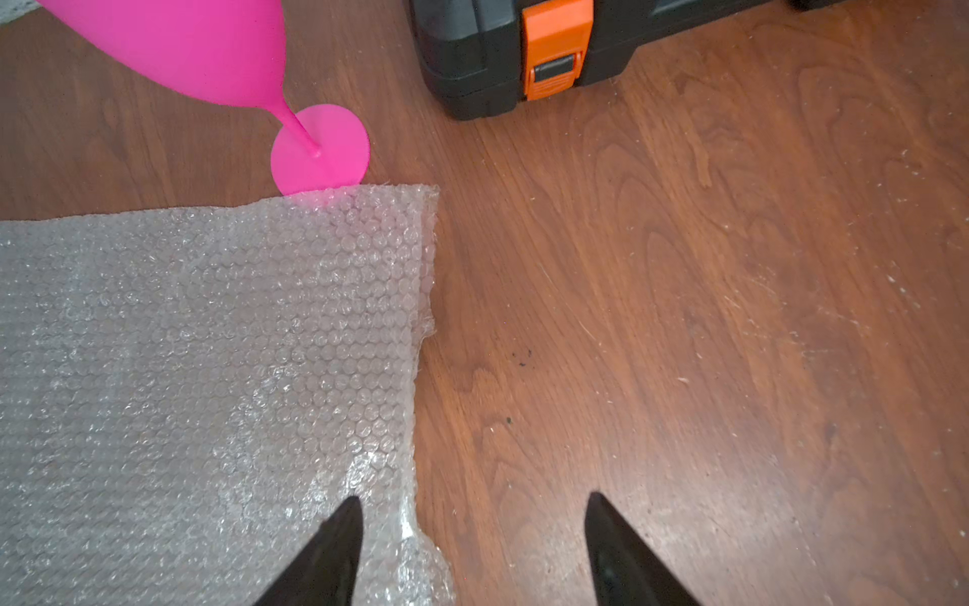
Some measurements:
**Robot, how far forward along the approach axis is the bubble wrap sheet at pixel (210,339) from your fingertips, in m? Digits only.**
0.138

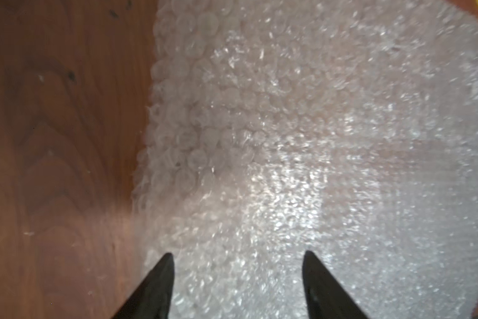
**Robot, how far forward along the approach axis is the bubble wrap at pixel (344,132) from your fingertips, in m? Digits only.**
0.062

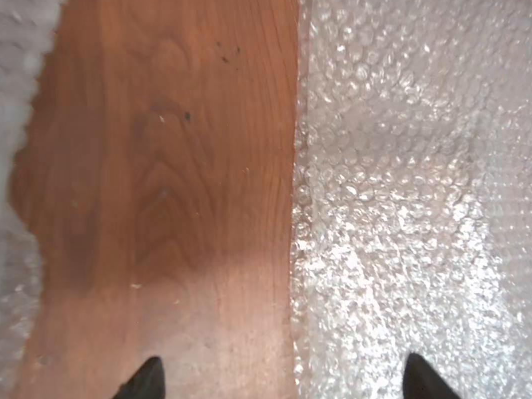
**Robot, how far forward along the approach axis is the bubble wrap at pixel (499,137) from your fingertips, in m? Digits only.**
0.141

